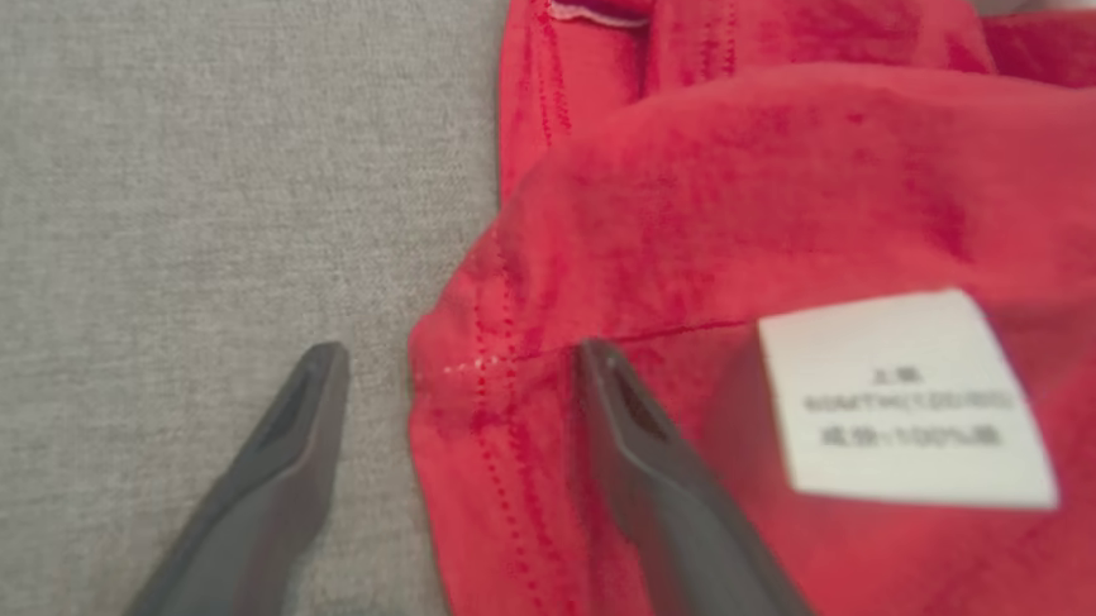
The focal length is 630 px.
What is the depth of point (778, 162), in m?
0.089
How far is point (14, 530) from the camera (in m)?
0.081
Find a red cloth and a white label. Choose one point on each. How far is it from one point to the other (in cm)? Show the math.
Red cloth: at (799, 139), depth: about 8.8 cm
White label: at (900, 402), depth: about 7.0 cm
Difference in the image plane: about 3.4 cm
Depth difference = 8.8 - 7.0 = 1.8 cm
Total distance = sqrt(difference in the image plane^2 + depth difference^2) = sqrt(3.4^2 + 1.8^2) = 3.8 cm
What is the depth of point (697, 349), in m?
0.094
